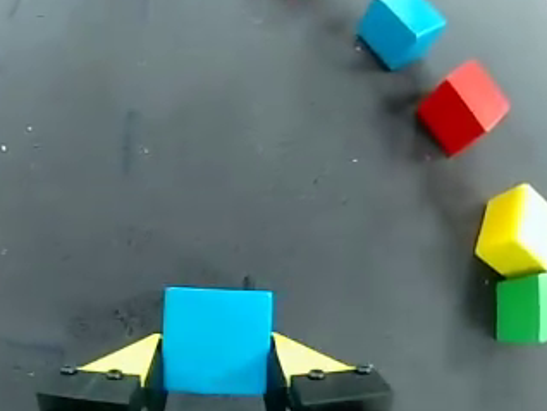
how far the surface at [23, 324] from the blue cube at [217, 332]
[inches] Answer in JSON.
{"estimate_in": 3.3}
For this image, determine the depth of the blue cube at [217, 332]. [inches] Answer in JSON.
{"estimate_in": 3.8}
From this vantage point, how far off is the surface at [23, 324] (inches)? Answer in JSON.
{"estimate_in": 4.4}
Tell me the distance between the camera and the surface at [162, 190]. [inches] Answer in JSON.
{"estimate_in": 5.4}
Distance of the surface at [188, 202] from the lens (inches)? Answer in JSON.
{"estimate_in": 5.4}
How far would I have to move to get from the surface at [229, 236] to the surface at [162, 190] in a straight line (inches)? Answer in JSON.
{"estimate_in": 1.3}
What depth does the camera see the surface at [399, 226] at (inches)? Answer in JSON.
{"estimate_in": 6.0}
